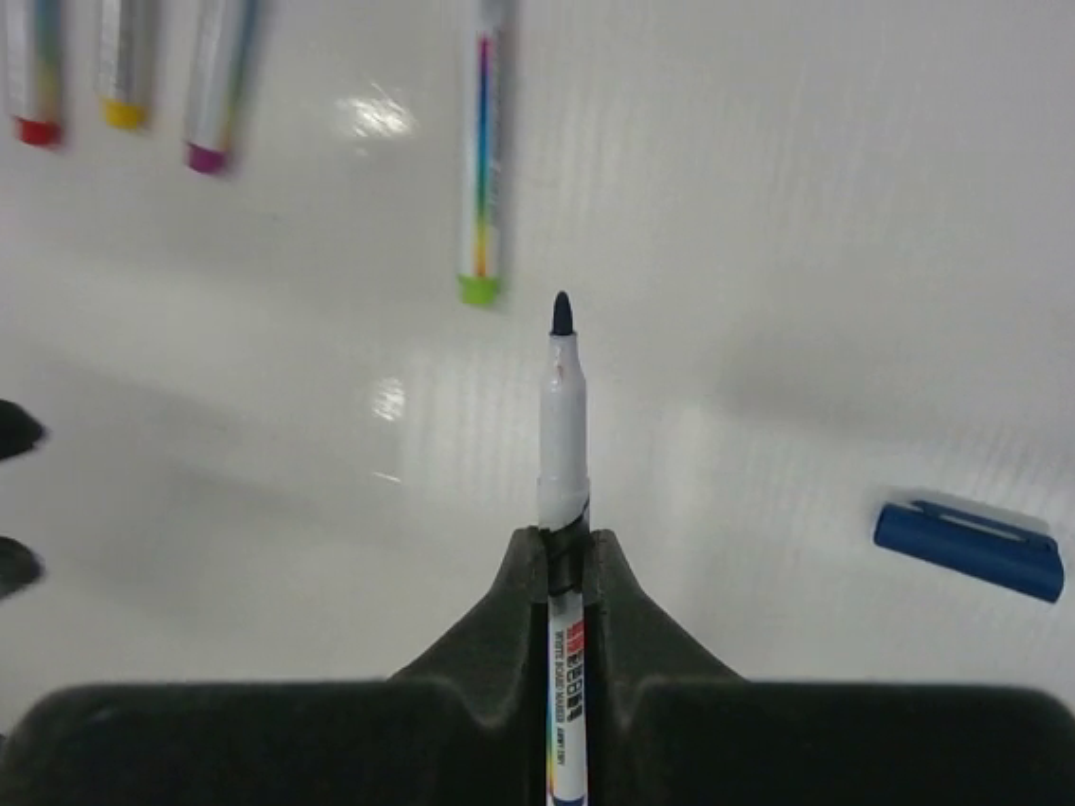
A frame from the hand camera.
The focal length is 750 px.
Input: Which direction, as seen by the camera, would carry the red-ended pen near [36, 76] away from the blue-tipped pen near [560, 427] rather than toward it: left or right?
Output: left
Input: With x increasing to the right across the image, is the x-coordinate of the blue-tipped pen near [560, 427] less than that of the red-ended pen near [36, 76]?
Output: no
